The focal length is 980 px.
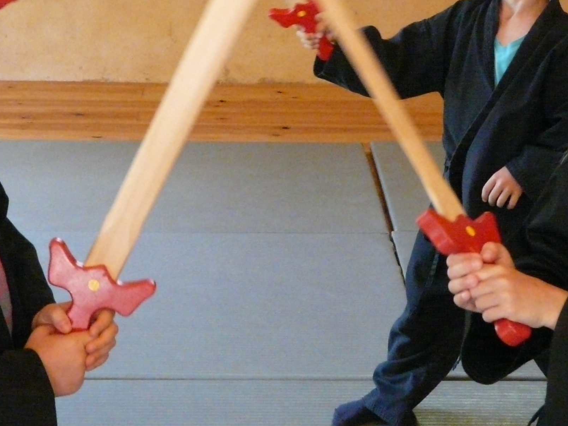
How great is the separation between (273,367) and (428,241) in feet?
1.84

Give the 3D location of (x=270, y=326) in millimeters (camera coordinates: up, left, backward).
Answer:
(-314, 37, -2735)

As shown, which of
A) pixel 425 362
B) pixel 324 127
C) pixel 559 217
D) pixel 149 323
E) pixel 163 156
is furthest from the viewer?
pixel 324 127

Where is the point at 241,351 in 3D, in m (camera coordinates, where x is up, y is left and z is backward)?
(-0.36, 0.11, -2.61)

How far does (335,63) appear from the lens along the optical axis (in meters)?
2.23

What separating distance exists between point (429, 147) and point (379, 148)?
0.75ft

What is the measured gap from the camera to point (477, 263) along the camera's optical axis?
1.27 meters

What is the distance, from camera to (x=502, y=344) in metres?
1.49

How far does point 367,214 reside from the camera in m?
3.52

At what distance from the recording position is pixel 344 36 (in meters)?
1.24

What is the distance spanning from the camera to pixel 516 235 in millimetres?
2196

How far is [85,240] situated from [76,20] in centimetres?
238

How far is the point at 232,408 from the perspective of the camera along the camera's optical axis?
2371 mm

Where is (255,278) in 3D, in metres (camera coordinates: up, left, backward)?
(-0.20, 0.09, -3.01)

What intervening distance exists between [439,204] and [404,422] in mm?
1129

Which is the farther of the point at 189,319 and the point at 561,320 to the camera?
the point at 189,319

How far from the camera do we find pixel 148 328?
271 cm

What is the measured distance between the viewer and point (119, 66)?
5400 millimetres

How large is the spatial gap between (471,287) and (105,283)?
0.46 meters

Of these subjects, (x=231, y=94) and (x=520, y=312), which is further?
(x=231, y=94)

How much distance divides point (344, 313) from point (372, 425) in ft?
1.74

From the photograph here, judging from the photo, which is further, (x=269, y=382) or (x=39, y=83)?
(x=39, y=83)

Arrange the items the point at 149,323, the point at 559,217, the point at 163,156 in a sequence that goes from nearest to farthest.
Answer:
1. the point at 163,156
2. the point at 559,217
3. the point at 149,323
